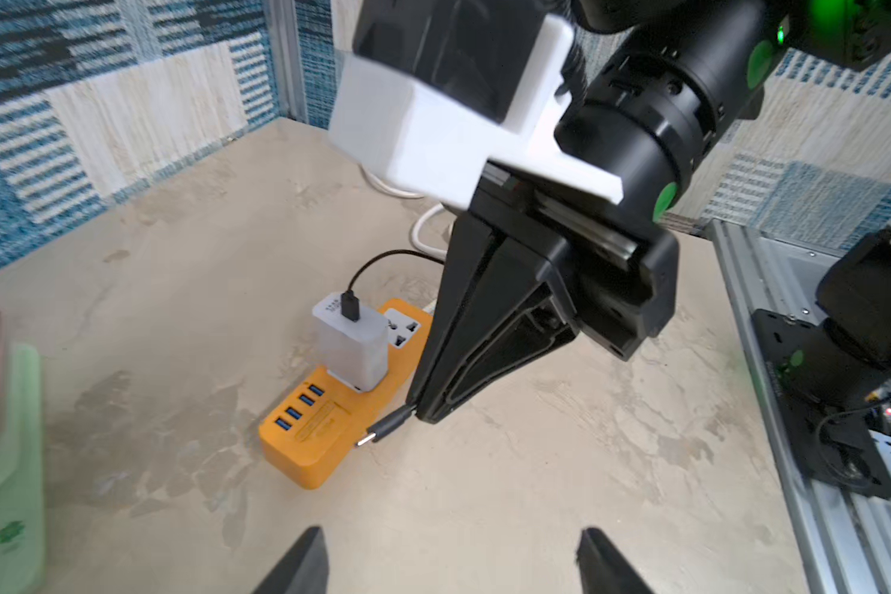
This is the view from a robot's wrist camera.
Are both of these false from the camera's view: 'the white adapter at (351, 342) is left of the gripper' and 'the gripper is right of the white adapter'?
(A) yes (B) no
B
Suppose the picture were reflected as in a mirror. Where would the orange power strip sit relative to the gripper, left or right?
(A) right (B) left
A
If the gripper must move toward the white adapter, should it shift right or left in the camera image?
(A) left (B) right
A
